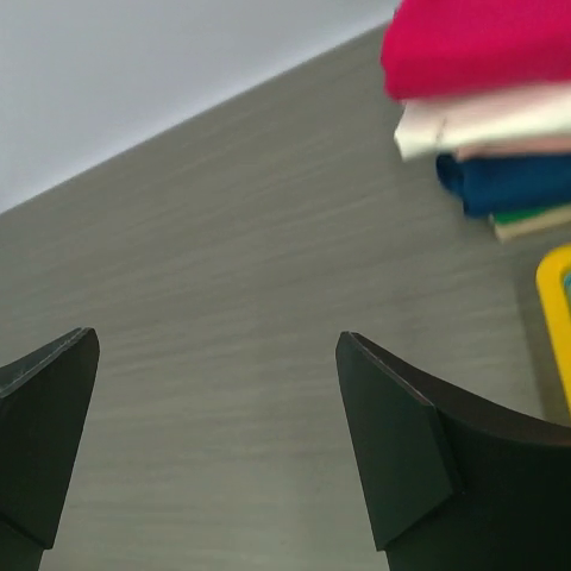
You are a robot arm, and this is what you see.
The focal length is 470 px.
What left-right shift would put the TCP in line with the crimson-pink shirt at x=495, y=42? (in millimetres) 151 millimetres to the right
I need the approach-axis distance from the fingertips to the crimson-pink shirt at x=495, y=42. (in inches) ~7.2 inches
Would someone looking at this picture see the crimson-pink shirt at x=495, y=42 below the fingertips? no
